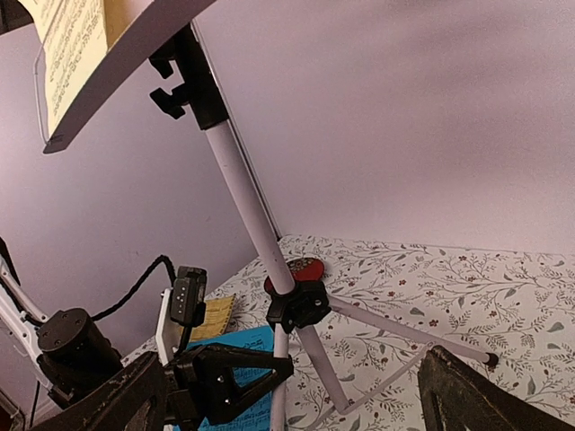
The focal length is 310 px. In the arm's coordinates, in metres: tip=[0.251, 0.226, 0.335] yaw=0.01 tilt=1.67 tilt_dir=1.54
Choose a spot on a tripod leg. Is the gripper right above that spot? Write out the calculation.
Tripod leg: at (472, 352)
Spot straight below the gripper: below the picture
Error right in the picture ≈ 0.169 m
Error up in the picture ≈ 0.208 m
Picture right, in the arm's axes = (cos(yaw), sin(yaw)) = (cos(0.01), sin(0.01)) = (1.000, 0.010)
Picture up, in the arm's axes = (-sin(yaw), cos(yaw)) = (-0.010, 1.000)
Move = error right * picture right + error up * picture up = 0.169 * (1.000, 0.010) + 0.208 * (-0.010, 1.000) = (0.167, 0.210) m
Goal = tip + move = (0.251, 0.226) + (0.167, 0.210) = (0.418, 0.436) m
Distance to move = sqrt(0.167^2 + 0.210^2) = 0.268 m
Lined up (within 0.02 m)? 0.268 >= 0.02, so no
